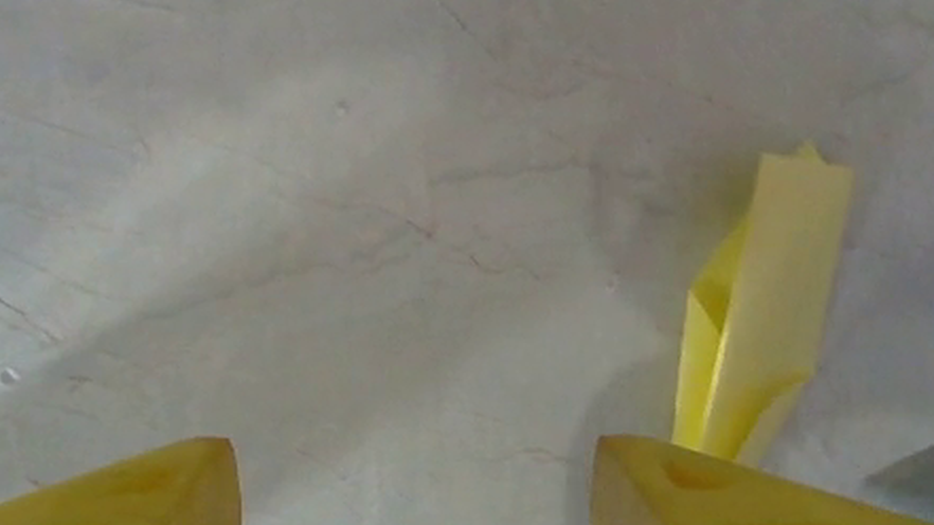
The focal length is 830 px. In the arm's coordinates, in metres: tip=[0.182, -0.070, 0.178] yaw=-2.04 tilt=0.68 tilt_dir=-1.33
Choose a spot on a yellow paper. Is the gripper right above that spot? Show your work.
Yellow paper: at (761, 295)
Spot straight below the gripper: (102, 275)
Offset right in the image ≈ 0.264 m
Offset up in the image ≈ -0.030 m
Image right, in the arm's axes = (cos(yaw), sin(yaw)) = (cos(-2.04), sin(-2.04)) = (-0.452, -0.892)
Image up, in the arm's axes = (-sin(yaw), cos(yaw)) = (0.892, -0.452)
Move = offset right · image right + offset up · image up = 0.264 · (-0.452, -0.892) + (-0.030) · (0.892, -0.452) = (-0.146, -0.222) m
Goal = tip + move = (0.182, -0.070) + (-0.146, -0.222) = (0.036, -0.292) m
Distance to move = √((-0.146)² + (-0.222)²) = 0.266 m
Lined up (within 0.02 m)? 0.266 ≥ 0.02, so no
